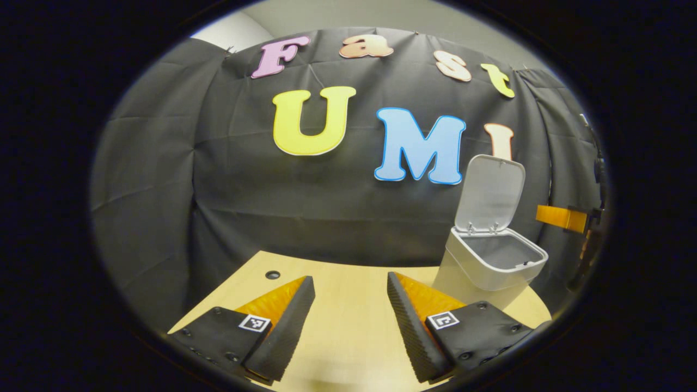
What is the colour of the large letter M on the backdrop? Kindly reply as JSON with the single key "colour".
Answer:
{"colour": "blue"}
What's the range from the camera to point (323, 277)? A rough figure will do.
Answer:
584 mm
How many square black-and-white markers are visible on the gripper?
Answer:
There are two square black-and-white markers on the gripper.
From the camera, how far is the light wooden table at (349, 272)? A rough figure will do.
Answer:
625 mm
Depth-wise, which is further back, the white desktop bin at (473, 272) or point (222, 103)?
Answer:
point (222, 103)
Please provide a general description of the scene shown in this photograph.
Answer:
A wide-angle view shows a light wooden table in front of dark drapery, on which decorative letters are displayed. A bin with its lid raised stands towards the right side of the table. Two gripper fingers extend into the view from the bottom of the image.
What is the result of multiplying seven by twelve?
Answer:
Seven multiplied by twelve is eighty-four.
